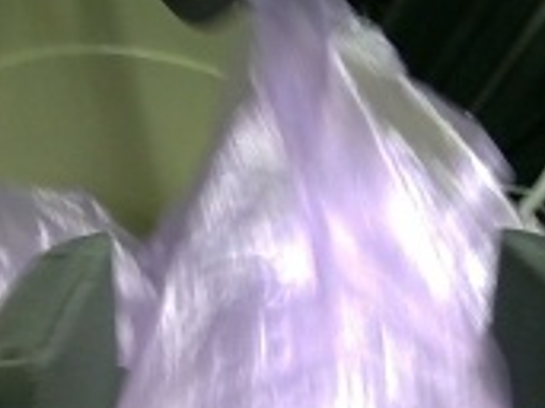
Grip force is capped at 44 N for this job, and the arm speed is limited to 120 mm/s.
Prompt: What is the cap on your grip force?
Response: 44 N

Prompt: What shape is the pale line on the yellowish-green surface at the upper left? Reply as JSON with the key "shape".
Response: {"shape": "curved arc"}

Prompt: Does the gap between the lens and the spot at <33, 97> exceed 0.6 m? (Y/N)
Response: N

Prompt: Which is the more distant of the point at <151, 196> and the point at <55, 58>?
Response: point at <151, 196>

Prompt: Does the point at <27, 23> appear deeper in the image than the point at <530, 1>? (Y/N)
Response: N

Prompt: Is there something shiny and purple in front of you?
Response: Yes, there is.

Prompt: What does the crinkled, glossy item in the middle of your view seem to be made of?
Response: It seems to be made of thin plastic film.

Prompt: At what distance from the camera does the point at <511, 1> appear (metres)? Roughly is fine. Leave out the unit.
Response: 2.03

